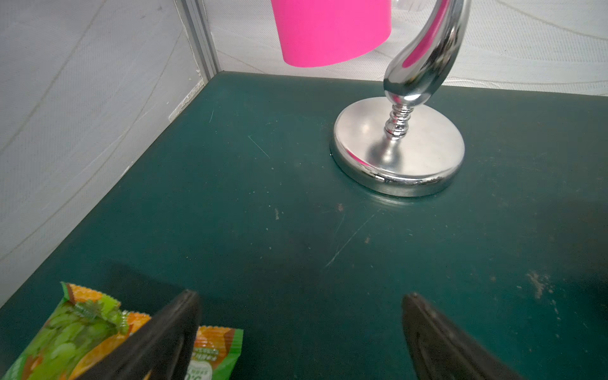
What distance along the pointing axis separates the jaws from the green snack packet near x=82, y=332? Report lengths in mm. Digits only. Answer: 12
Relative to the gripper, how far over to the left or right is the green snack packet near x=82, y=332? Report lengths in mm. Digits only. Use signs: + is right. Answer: -129
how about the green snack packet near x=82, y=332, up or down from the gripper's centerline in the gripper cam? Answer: down
